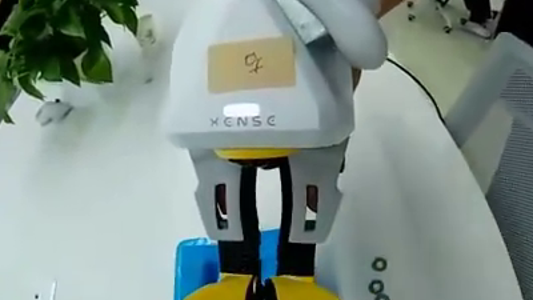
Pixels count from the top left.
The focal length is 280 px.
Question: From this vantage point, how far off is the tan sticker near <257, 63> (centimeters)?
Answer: about 7.5cm

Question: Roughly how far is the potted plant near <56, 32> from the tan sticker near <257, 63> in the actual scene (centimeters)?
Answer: about 45.5cm

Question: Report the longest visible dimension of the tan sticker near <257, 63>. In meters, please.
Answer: about 0.024m

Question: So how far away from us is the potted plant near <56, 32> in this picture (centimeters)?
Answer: about 34.2cm

